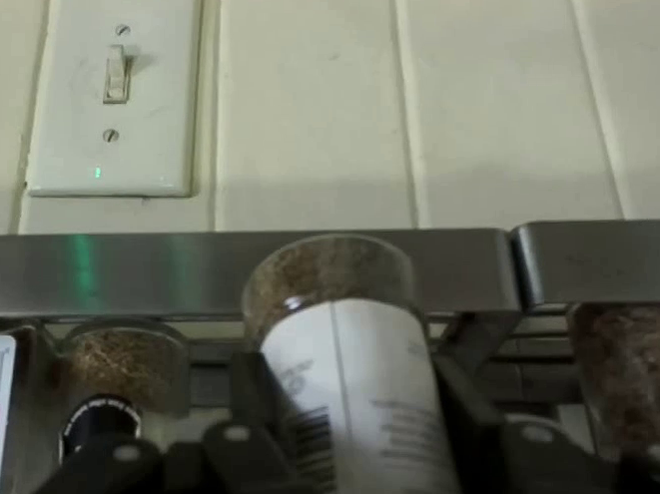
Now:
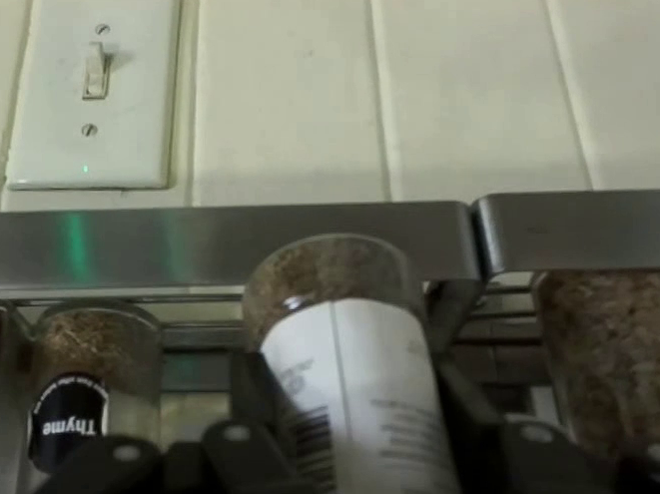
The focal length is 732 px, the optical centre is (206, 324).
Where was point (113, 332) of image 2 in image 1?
[143, 353]
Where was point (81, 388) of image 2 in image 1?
[112, 410]
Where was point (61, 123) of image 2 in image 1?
[82, 127]
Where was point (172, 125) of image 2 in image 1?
[194, 131]
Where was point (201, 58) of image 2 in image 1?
[223, 61]
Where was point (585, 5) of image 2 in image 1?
[613, 11]
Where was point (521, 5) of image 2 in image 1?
[548, 10]
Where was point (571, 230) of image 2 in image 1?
[613, 260]
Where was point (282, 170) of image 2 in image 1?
[306, 179]
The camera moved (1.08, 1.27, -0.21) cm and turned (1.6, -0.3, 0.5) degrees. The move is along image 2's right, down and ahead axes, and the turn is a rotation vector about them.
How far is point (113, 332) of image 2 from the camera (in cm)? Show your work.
Match in image 1: (143, 353)
Lens distortion: small
Without the rotation = (143, 353) rotated by (-1.6, 0.3, -0.5) degrees = (147, 374)
Shift in y = 374 - 332 = 42 px
Pixels from centre = 374 - 324 = 50 px
Depth = (focal length × move down - pixels from centre × move ahead) / shift = (732 × 1.27 - 50 × (-0.21)) / 42 = (929.64 - (-10.5)) / 42 = 940.14 / 42 = 22.4 cm
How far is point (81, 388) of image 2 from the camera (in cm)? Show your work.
Match in image 1: (112, 410)
Lens distortion: small
Without the rotation = (112, 410) rotated by (-1.6, 0.3, -0.5) degrees = (116, 432)
Shift in y = 432 - 388 = 44 px
Pixels from centre = 432 - 324 = 108 px
Depth = (focal length × move down - pixels from centre × move ahead) / shift = (732 × 1.27 - 108 × (-0.21)) / 44 = (929.64 - (-22.68)) / 44 = 952.32 / 44 = 21.6 cm
